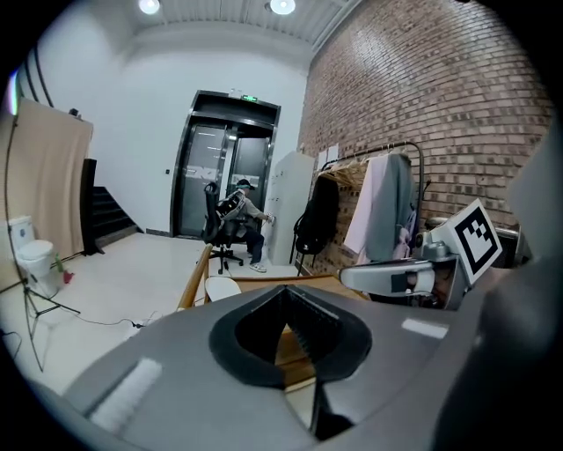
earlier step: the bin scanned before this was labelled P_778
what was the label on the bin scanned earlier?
it was P_778
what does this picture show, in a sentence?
a gripper's view of a studio-like room with a seated person, a clothes rack and a brick wall.
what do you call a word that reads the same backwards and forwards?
it's called a palindrome.
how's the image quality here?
it's a bit soft, with strong fisheye distortion and dark corners.
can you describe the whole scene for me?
it's a tall room with white walls on one side and a brick wall on the other, seen through a wide, rounded lens. someone is sitting in an office chair near a dark-framed glass door, and clothes hang on a rack by the bricks. a grey gripper part fills the front, and a white toilet stands off to the left.
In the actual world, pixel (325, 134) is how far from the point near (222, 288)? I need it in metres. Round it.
2.2
